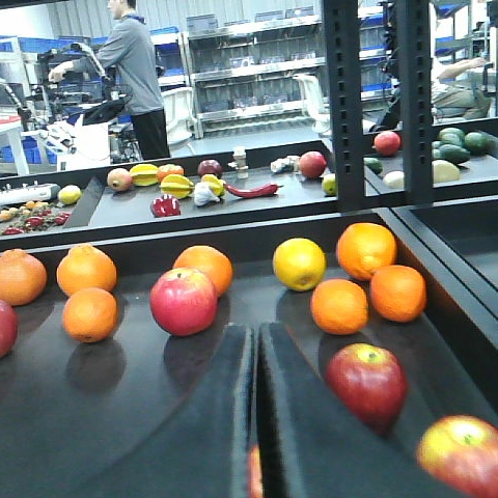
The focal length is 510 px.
Does aligning the hand with the dark red apple located at (365, 376) involve moving right?
yep
Moving forward 20 inches along where it's aimed, does the hand stay short of the dark red apple located at (365, 376)?
nope
vertical offset of the dark red apple located at (365, 376) from the tool axis in the gripper's own frame?
down 8.7 inches
